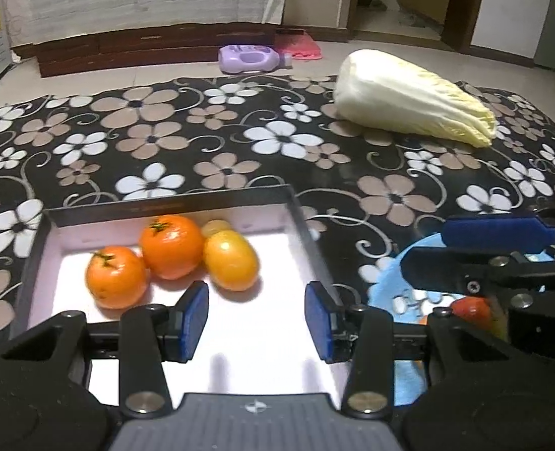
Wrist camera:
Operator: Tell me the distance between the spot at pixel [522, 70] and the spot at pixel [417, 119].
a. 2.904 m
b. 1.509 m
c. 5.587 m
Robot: a
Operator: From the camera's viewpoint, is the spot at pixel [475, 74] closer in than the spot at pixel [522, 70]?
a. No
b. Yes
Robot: b
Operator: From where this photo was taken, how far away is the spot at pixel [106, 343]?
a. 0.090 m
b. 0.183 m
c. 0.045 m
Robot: a
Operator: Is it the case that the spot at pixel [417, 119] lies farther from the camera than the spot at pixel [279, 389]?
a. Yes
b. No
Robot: a
